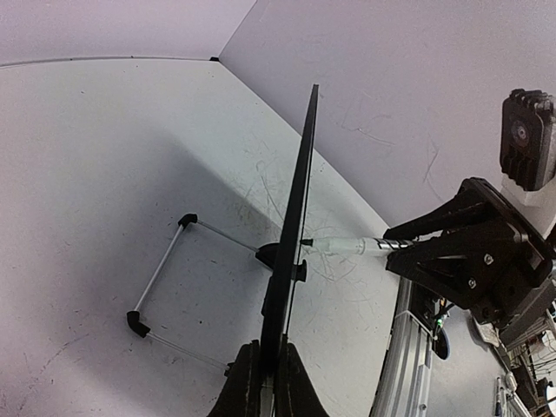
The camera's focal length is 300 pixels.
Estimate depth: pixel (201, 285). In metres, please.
roughly 0.301 m
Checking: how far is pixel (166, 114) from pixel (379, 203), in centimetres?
roughly 55.7 cm
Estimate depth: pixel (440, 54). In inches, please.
roughly 22.0 in
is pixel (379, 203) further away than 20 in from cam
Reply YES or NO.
YES
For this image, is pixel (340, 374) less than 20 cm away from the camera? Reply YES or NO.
NO
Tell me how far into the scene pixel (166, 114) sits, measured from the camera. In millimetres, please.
roughly 460 mm
